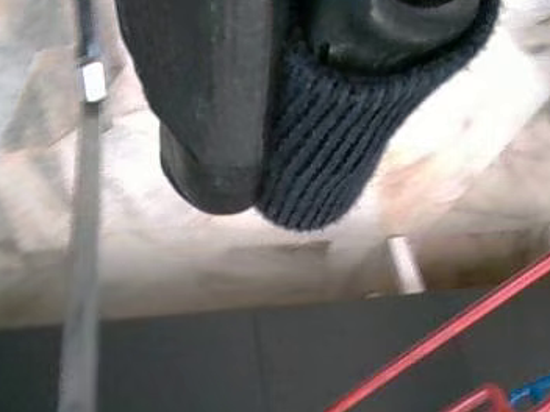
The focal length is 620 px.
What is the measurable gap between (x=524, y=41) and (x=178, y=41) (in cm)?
105.9

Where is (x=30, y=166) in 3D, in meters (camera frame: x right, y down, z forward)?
(-0.421, -0.069, 1.067)

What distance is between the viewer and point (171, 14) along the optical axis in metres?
0.098

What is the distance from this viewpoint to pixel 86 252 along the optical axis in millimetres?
417

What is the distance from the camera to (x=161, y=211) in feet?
3.963

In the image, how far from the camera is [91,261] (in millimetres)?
415

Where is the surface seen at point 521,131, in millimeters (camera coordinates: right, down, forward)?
(463, -138, 1204)

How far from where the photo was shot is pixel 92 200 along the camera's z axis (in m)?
0.462

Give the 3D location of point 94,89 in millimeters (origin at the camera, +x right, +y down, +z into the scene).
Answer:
(-169, -109, 589)

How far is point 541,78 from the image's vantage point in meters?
1.113

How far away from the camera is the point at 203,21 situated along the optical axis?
0.095 metres

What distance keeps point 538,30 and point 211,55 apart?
1.060 m

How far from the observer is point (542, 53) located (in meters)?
1.071

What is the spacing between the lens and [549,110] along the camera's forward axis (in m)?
1.174
